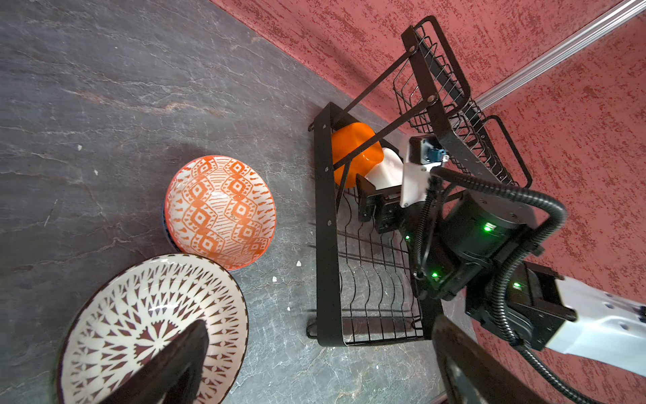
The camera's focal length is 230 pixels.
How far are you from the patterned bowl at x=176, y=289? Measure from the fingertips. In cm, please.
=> 17.2 cm away.
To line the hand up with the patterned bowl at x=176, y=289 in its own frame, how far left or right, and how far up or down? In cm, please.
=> The gripper should go 12.8 cm to the left and 7.1 cm down.
